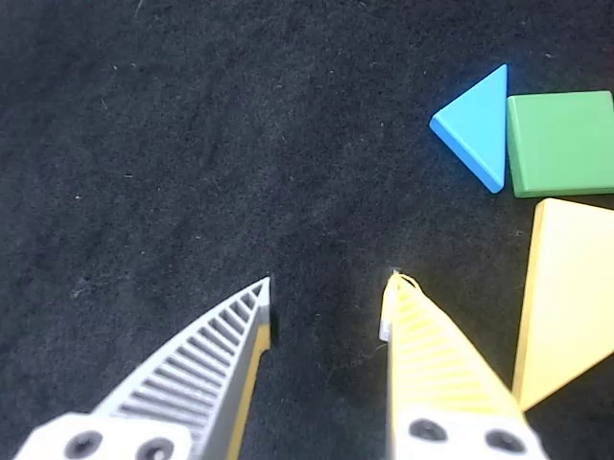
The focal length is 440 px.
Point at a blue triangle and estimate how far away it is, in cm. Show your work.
Pixel: (475, 129)
Opposite edges: (430, 127), (505, 128)
Apparent span = sqrt((505 - 430)^2 + (128 - 127)^2) = 75 px
True span ≈ 2.4 cm
Depth = focal length * true span / apparent span = 440 * 2.4 / 75 = 14.1 cm
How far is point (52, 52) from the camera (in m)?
0.176
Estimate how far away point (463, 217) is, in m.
0.149
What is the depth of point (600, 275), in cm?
13.5
